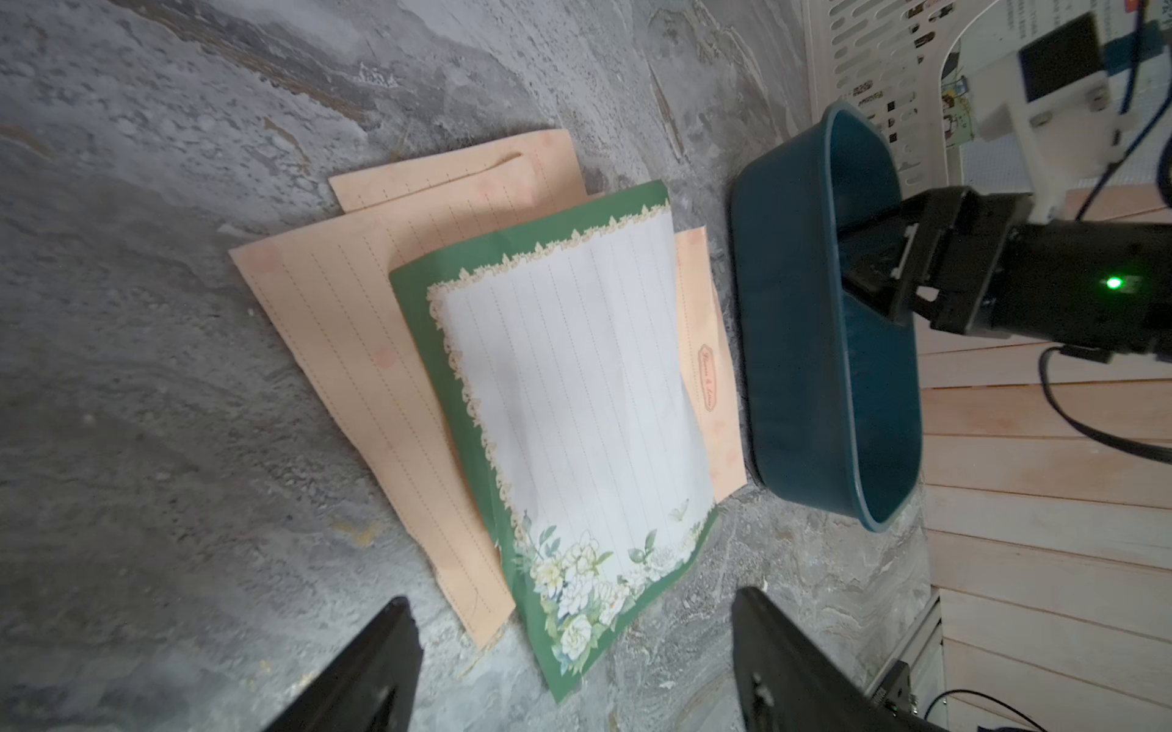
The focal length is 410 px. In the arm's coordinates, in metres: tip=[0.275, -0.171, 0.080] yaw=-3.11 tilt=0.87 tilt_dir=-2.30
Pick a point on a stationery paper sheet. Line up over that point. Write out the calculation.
Stationery paper sheet: at (551, 354)
Going straight down, the gripper lands at: (463, 547)
Gap right in the picture ≈ 0.022 m
Gap up in the picture ≈ 0.062 m
Picture right, in the arm's axes = (cos(yaw), sin(yaw)) = (cos(-3.11), sin(-3.11)) = (-1.000, -0.032)
Picture up, in the arm's axes = (-sin(yaw), cos(yaw)) = (0.032, -1.000)
Move = gap right × picture right + gap up × picture up = 0.022 × (-1.000, -0.032) + 0.062 × (0.032, -1.000) = (-0.020, -0.063) m
Target = tip + move = (0.275, -0.171) + (-0.020, -0.063) = (0.255, -0.234) m
Distance to move = √((-0.020)² + (-0.063)²) = 0.066 m
Lined up to begin with (within 0.02 m)? 0.066 ≥ 0.02, so no
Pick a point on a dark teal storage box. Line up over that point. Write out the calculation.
Dark teal storage box: at (832, 385)
Going straight down, the gripper lands at: (463, 547)
Gap right in the picture ≈ 0.182 m
Gap up in the picture ≈ 0.059 m
Picture right, in the arm's axes = (cos(yaw), sin(yaw)) = (cos(-3.11), sin(-3.11)) = (-1.000, -0.032)
Picture up, in the arm's axes = (-sin(yaw), cos(yaw)) = (0.032, -1.000)
Move = gap right × picture right + gap up × picture up = 0.182 × (-1.000, -0.032) + 0.059 × (0.032, -1.000) = (-0.180, -0.065) m
Target = tip + move = (0.275, -0.171) + (-0.180, -0.065) = (0.095, -0.236) m
Distance to move = √((-0.180)² + (-0.065)²) = 0.191 m
Lined up to begin with (within 0.02 m)? 0.191 ≥ 0.02, so no
